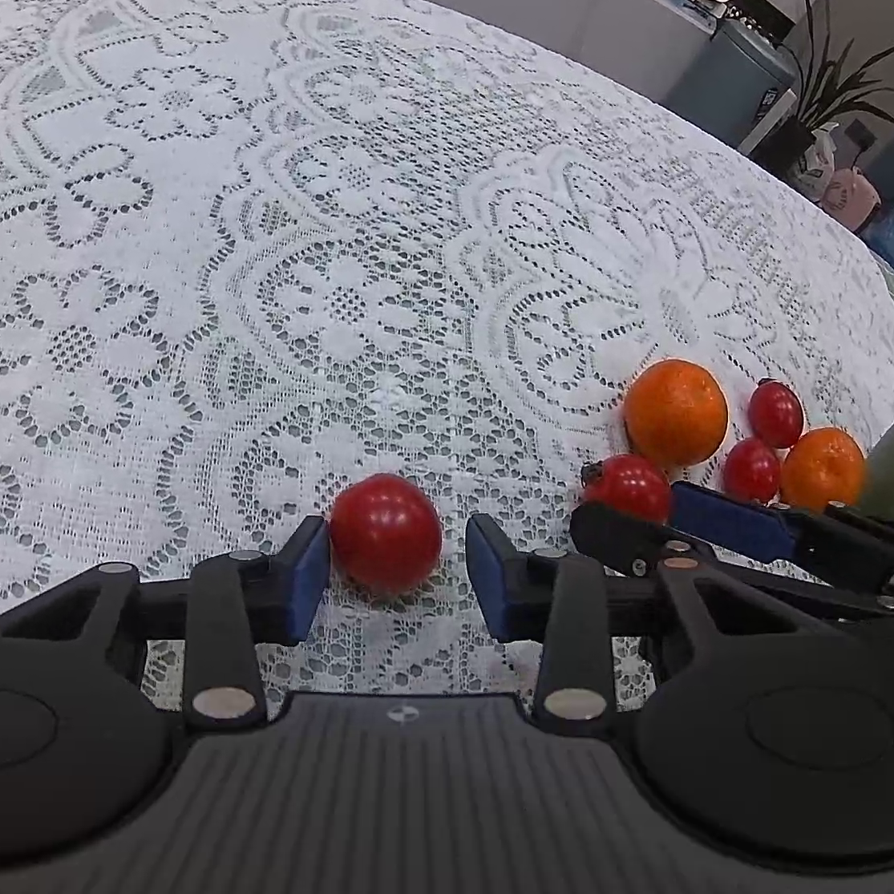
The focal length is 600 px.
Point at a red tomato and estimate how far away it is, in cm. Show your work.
Location: (385, 531)
Edge pixels: (353, 485), (416, 588)
Span in the image = √((416 − 353)² + (588 − 485)²) = 121 px
Real span ≈ 3.2 cm
Depth = focal length × real span / span in the image = 600 × 3.2 / 121 = 15.9 cm
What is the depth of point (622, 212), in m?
0.326
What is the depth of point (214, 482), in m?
0.168
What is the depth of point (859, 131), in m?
1.739
